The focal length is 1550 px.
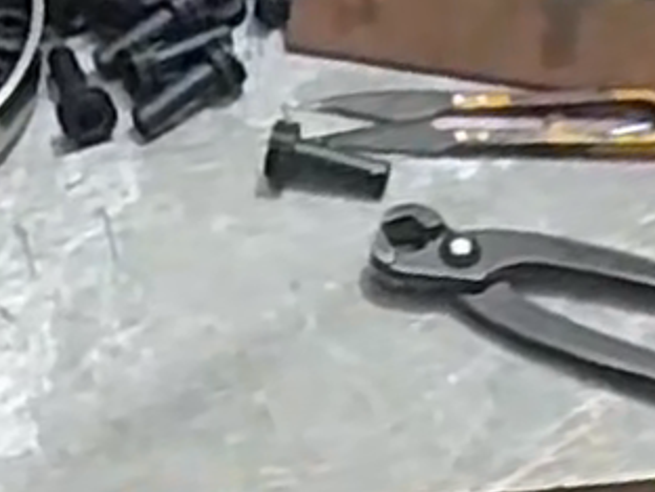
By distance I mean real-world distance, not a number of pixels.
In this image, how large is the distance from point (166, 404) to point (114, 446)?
0.063 feet

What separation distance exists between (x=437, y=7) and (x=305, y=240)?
0.312 feet

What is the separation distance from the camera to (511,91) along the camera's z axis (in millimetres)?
509

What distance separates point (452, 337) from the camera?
45.0 cm

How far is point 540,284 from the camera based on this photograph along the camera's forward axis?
0.455 meters

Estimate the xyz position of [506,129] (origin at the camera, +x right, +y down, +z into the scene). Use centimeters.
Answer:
(5.7, -3.7, 49.1)

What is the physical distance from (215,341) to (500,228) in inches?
3.70

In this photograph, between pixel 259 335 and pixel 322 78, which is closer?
pixel 259 335

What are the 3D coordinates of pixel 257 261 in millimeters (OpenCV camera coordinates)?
(-21, 5, 470)

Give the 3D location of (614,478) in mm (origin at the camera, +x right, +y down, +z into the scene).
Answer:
(79, 64, 423)

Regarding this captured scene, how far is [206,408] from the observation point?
0.439 metres

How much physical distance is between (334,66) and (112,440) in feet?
0.516

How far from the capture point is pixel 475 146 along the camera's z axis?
0.492 metres

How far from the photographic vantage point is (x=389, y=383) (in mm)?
442

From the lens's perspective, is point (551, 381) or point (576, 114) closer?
point (551, 381)

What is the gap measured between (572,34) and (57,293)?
18.4 centimetres

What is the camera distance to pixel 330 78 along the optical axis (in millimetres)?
517

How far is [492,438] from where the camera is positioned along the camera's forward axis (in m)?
0.428

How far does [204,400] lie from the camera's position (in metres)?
0.440
